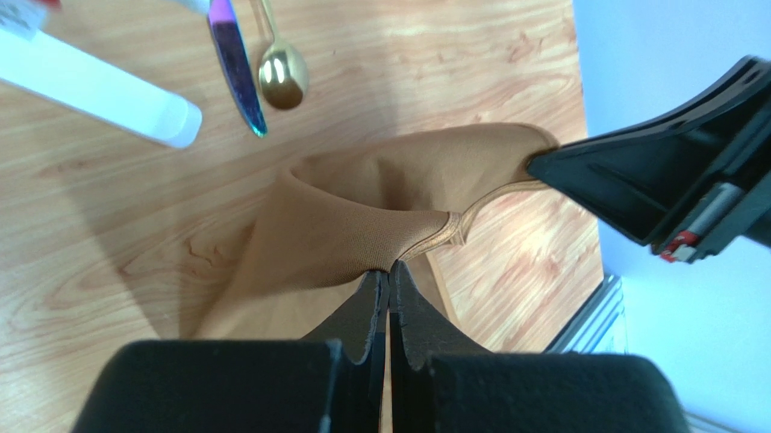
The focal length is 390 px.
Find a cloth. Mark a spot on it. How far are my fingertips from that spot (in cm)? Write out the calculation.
Where the fingertips would meet: pixel (389, 270), depth: about 14.9 cm
Cloth: pixel (397, 199), depth: about 22.8 cm
Ahead = object depth - fingertip depth = 22.8 - 14.9 = 7.9 cm
Right of the fingertips: about 0.5 cm
Down from the fingertips: about -3.1 cm
Total distance = sqrt(ahead^2 + right^2 + down^2) = sqrt(7.9^2 + 0.5^2 + (-3.1)^2) = 8.5 cm
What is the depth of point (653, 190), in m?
0.210
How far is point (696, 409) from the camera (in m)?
0.775
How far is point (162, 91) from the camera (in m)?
0.230
